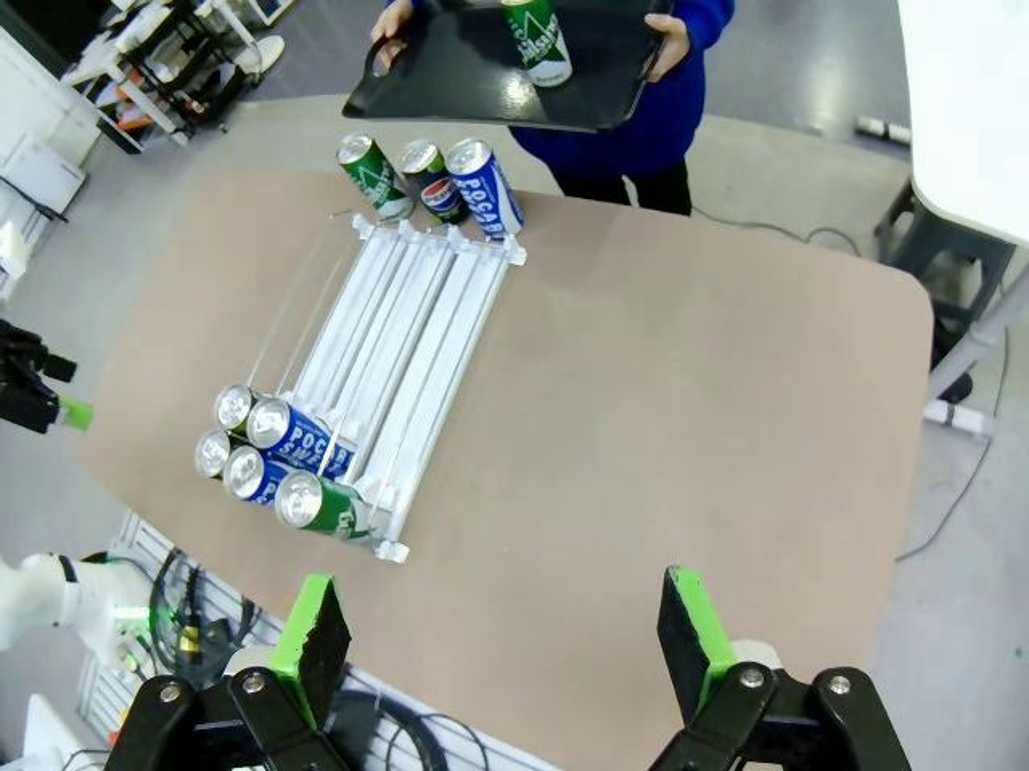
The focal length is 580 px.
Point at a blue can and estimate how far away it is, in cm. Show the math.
Location: (280, 429)
Opposite edges: (288, 462), (310, 417)
Span in the image = √((310 - 288)² + (462 - 417)²) = 50 px
Physical span ≈ 4.9 cm
Depth = focal length · physical span / span in the image = 580 · 4.9 / 50 = 56.8 cm
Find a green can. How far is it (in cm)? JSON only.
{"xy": [315, 505], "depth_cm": 48.2}
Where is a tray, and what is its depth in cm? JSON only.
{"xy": [459, 71], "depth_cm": 63.7}
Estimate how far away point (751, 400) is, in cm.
54.8
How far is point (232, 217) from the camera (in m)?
0.87
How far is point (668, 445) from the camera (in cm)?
55.8
